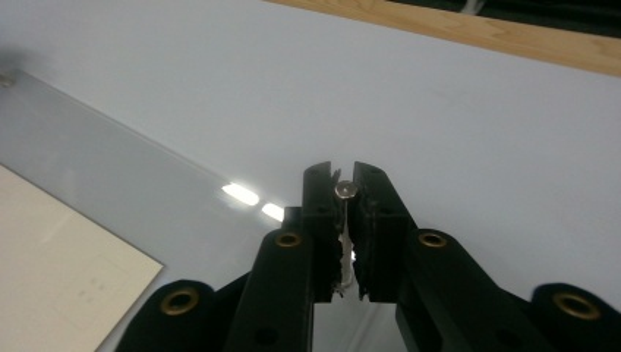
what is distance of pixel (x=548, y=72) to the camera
0.205 m
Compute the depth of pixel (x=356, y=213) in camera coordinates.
0.087 m
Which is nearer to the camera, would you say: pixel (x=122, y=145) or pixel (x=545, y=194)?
pixel (x=545, y=194)
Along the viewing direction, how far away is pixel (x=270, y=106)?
0.212 m
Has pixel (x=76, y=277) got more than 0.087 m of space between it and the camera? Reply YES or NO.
YES
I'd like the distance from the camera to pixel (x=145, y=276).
0.148 m
